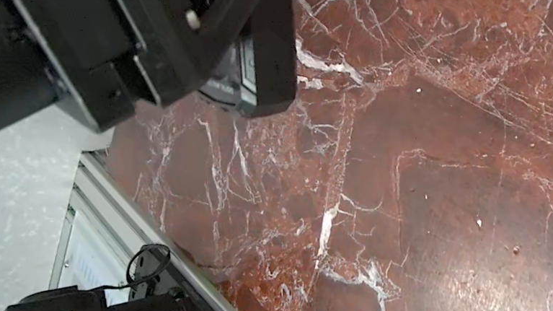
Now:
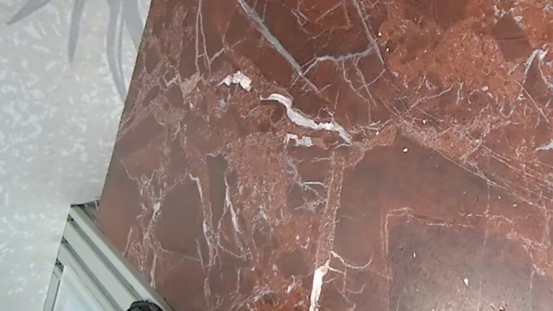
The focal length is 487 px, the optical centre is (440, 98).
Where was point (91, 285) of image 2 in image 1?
[102, 228]
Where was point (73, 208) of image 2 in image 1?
[84, 155]
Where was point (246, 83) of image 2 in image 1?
hidden
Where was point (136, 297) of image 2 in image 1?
[146, 240]
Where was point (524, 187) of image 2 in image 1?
[543, 126]
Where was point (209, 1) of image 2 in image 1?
out of view
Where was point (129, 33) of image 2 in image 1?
out of view
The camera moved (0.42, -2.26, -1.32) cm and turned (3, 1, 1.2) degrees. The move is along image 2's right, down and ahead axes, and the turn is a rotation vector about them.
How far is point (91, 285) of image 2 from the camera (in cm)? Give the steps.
Match in image 1: (102, 228)
Lens distortion: small, but non-square pixels can throw off triangulation
Depth ~ 59.6 cm
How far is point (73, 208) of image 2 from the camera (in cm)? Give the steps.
Match in image 1: (84, 155)
Lens distortion: small, but non-square pixels can throw off triangulation
Depth ~ 65.6 cm
